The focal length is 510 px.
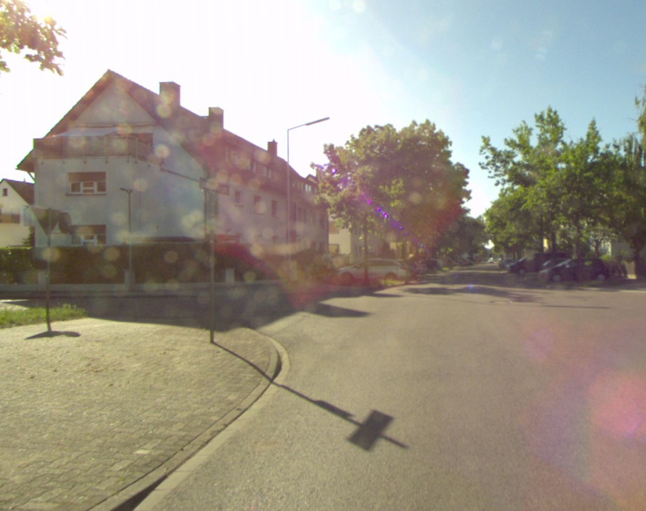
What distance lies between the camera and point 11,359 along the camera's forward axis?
9.38 m

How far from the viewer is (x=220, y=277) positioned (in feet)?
85.1

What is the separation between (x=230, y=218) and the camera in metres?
33.9

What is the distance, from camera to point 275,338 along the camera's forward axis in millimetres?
11091

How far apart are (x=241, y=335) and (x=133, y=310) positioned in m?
8.31

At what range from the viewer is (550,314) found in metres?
12.9

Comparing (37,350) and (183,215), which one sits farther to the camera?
(183,215)

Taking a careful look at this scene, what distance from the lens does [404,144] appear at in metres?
36.0

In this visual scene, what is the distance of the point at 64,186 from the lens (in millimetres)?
30370

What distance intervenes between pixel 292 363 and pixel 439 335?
10.3 feet

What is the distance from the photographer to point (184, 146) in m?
30.6

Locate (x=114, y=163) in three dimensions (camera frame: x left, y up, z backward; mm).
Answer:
(10176, 4720, -29584)

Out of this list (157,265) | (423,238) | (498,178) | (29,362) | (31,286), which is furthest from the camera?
(423,238)

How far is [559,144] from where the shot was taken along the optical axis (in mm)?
29859

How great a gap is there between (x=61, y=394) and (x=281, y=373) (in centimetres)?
264

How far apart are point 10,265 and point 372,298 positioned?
18343 millimetres

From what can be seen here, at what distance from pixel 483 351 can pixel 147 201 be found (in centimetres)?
2519

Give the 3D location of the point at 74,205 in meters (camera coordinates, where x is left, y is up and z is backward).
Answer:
(12.23, 2.56, -30.23)

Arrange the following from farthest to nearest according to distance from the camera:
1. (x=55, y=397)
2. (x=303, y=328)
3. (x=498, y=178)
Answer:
1. (x=498, y=178)
2. (x=303, y=328)
3. (x=55, y=397)

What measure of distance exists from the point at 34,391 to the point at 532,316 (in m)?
10.5

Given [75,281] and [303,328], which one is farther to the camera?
[75,281]

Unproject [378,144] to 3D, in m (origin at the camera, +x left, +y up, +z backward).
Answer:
(-4.75, 8.64, -39.80)

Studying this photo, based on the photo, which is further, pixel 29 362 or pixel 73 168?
pixel 73 168
